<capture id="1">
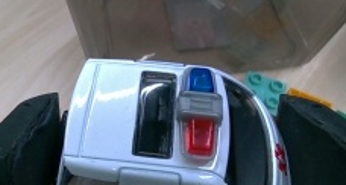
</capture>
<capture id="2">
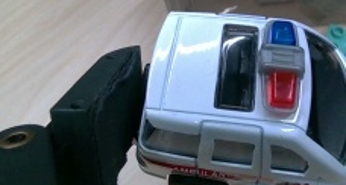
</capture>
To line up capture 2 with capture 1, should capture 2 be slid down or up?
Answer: Down.
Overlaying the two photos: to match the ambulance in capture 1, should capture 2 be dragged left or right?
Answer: Left.
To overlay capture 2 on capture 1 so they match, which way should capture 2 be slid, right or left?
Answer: Left.
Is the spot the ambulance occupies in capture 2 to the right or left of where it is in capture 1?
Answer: Right.
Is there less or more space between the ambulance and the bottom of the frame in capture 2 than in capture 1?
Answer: More.
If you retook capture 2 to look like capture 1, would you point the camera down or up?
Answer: Up.
